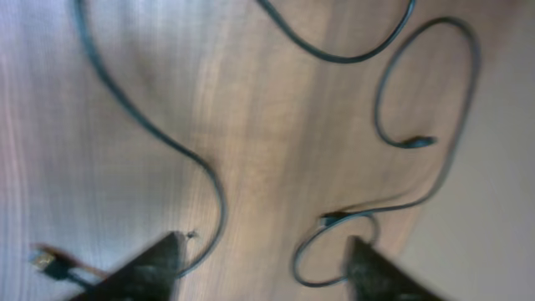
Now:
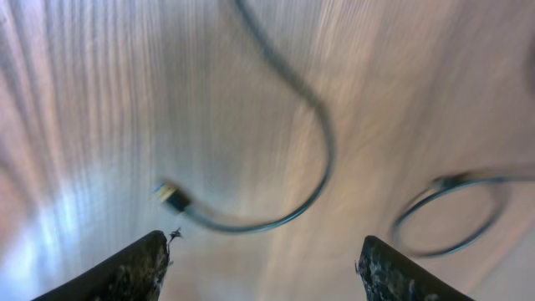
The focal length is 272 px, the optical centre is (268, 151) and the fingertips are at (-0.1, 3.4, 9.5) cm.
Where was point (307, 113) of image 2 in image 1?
[195, 169]
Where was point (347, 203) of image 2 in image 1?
[245, 247]
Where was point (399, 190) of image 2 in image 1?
[292, 228]
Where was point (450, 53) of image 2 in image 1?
[316, 114]
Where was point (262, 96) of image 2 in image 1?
[149, 155]
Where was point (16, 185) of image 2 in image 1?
out of view
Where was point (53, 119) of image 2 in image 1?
out of view
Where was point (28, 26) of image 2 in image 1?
out of view
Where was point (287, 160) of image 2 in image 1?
[180, 211]
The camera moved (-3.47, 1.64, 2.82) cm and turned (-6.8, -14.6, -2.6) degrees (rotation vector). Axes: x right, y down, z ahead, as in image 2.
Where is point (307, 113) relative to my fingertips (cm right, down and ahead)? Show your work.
In image 1: (195, 169)
Lens distortion: small
Without the rotation = (195, 169) rotated by (6.8, 14.6, 2.6) degrees = (266, 135)
Shift in x = 266 − 307 = -41 px
Pixels from centre = 266 − 268 = -2 px
Depth = (focal length × move right − pixels from centre × move ahead) / shift = (272 × (-3.47) − (-2) × 2.82) / (-41) = (-943.84 − (-5.64)) / (-41) = -938.2 / (-41) = 22.9 cm
Right of the camera = (x − centre x) × depth / focal length = (307 − 268) × 22.9 / 272 = 3.3 cm
Down from the camera = (y − centre y) × depth / focal length = (113 − 151) × 22.9 / 272 = -3.2 cm
From the fingertips = (right, down, depth) − fingertips = (3.3, -3.2, 22.9) − (-0.1, 3.4, 9.5) = (3.4, -6.6, 13.4) cm
Would the fingertips close on that exact spot? no
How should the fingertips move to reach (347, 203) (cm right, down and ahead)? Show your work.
In image 1: (245, 247)
Lens distortion: small
Without the rotation = (245, 247) rotated by (6.8, 14.6, 2.6) degrees = (311, 213)
Shift in x = 311 − 347 = -36 px
Pixels from centre = 311 − 268 = 43 px
Depth = (focal length × move right − pixels from centre × move ahead) / shift = (272 × (-3.47) − 43 × 2.82) / (-36) = (-943.84 − 121.26) / (-36) = -1065.1 / (-36) = 29.6 cm
Right of the camera = (x − centre x) × depth / focal length = (347 − 268) × 29.6 / 272 = 8.6 cm
Down from the camera = (y − centre y) × depth / focal length = (203 − 151) × 29.6 / 272 = 5.7 cm
From the fingertips = (right, down, depth) − fingertips = (8.6, 5.7, 29.6) − (-0.1, 3.4, 9.5) = (8.7, 2.3, 20.1) cm
Would the fingertips close on that exact spot? no
